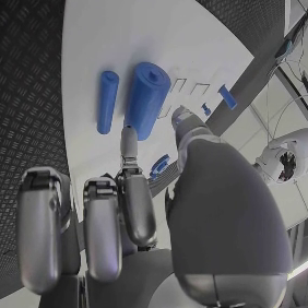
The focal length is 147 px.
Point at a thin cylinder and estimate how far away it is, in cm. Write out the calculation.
Pixel: (107, 100)
Opposite edges: (105, 134), (109, 71)
Apparent size = sqrt((109 - 105)**2 + (134 - 71)**2) = 63 px
Real size ~ 4.9 cm
Depth = focal length * real size / apparent size = 147 * 4.9 / 63 = 11.4 cm
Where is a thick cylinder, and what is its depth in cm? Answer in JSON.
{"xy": [146, 97], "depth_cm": 11.6}
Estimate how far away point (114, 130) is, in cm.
16.5
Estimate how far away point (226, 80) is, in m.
0.275
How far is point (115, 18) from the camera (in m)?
0.076
